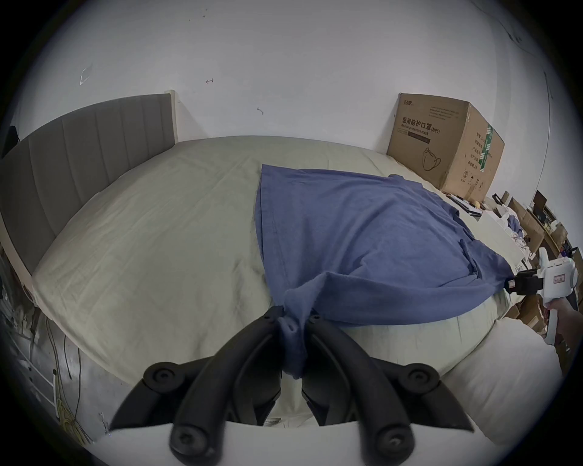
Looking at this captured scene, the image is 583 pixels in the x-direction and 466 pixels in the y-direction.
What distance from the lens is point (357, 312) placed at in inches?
5.74

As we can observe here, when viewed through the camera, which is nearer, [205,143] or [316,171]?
[316,171]

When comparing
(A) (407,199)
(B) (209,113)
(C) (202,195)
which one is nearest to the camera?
(C) (202,195)

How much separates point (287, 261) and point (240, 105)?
1.10 meters

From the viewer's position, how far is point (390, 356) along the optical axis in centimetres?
12.9

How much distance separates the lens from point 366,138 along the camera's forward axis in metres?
1.04

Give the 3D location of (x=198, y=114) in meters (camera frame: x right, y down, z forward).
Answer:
(-0.612, -0.782, 0.847)

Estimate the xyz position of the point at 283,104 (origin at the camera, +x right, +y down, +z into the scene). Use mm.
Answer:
(-52, -807, 878)

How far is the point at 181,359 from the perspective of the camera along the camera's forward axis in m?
0.12

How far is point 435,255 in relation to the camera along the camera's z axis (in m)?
0.23

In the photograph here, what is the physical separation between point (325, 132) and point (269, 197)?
0.95 m

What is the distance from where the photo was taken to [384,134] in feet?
3.33

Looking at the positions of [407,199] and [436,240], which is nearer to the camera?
[436,240]

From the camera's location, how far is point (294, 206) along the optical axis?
0.32 meters

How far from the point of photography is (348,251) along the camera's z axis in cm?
22.3

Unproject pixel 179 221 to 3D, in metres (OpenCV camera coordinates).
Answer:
(-0.202, -0.021, 0.267)

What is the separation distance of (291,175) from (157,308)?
402 millimetres

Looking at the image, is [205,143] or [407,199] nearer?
[407,199]

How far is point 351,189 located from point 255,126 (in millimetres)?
890

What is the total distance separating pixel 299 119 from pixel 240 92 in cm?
41.8

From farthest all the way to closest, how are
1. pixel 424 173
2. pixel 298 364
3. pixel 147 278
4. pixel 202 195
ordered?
pixel 424 173 > pixel 202 195 > pixel 147 278 > pixel 298 364

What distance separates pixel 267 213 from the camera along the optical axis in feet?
0.97

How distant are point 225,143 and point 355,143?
86.4 cm
